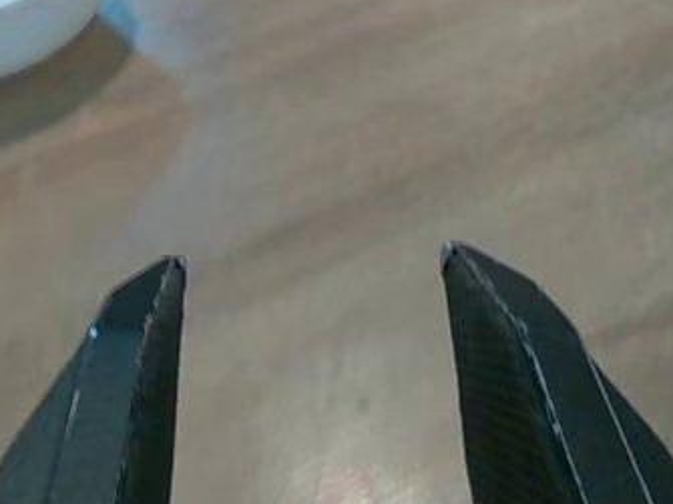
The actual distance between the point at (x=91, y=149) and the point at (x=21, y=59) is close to 6 cm.
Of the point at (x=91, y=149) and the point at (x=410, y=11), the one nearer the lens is the point at (x=91, y=149).
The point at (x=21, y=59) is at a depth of 33 cm.
